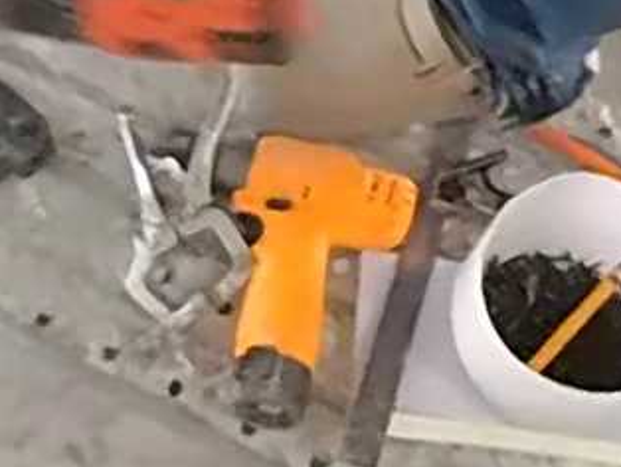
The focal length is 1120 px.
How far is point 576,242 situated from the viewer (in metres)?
0.775

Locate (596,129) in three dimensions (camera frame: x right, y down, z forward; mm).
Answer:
(222, -81, 878)

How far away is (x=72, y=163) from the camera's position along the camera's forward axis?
0.821 m

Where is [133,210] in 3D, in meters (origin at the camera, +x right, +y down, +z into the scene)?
(-0.129, -0.016, 0.811)

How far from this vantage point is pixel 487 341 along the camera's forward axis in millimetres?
692

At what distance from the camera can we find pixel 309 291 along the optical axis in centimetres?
74.4

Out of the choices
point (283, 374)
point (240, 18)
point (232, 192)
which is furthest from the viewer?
point (232, 192)

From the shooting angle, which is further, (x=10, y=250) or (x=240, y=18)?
(x=10, y=250)

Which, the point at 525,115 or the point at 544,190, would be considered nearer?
the point at 544,190

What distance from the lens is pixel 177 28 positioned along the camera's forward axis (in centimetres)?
58.5

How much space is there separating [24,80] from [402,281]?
321 millimetres

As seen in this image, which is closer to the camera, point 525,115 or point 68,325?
point 68,325

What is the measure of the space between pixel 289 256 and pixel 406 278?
8.5 centimetres

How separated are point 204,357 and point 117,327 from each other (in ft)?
0.208

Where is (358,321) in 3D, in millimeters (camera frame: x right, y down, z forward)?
(33, 61, 785)

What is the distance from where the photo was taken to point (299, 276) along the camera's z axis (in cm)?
74.7

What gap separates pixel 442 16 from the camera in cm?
80.5

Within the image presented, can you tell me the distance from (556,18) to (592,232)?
150 mm

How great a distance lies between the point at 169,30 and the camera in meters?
0.586

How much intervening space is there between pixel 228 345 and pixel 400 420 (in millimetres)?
125

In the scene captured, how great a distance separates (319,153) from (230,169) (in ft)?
0.212

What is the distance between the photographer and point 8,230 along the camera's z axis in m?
0.794

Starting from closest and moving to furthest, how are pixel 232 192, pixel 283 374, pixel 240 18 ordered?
pixel 240 18, pixel 283 374, pixel 232 192
